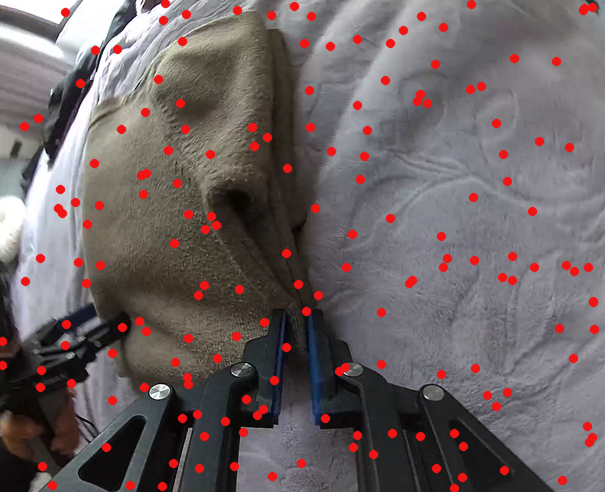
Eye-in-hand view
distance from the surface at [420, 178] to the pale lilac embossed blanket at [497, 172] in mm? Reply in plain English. Between the surface at [420, 178] and the pale lilac embossed blanket at [497, 172], the distance is 33 mm.
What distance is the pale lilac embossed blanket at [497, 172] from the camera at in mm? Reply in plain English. The pale lilac embossed blanket at [497, 172] has a depth from the camera of 78 mm.
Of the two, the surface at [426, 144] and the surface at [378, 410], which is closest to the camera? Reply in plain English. Out of the surface at [426, 144] and the surface at [378, 410], closest to the camera is the surface at [378, 410].
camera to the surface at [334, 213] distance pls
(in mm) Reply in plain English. Relative to the camera, the surface at [334, 213] sits at a depth of 119 mm.
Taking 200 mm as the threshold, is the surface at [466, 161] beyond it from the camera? No.
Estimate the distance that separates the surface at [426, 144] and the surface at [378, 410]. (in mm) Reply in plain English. The distance of the surface at [426, 144] from the surface at [378, 410] is about 98 mm.
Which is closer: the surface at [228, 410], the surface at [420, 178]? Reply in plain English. Looking at the surface at [228, 410] and the surface at [420, 178], the camera sits closer to the surface at [228, 410].
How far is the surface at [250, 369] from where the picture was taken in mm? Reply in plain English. The photo places the surface at [250, 369] at a depth of 78 mm.
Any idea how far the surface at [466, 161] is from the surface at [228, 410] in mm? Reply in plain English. The vector from the surface at [466, 161] to the surface at [228, 410] has a length of 118 mm.
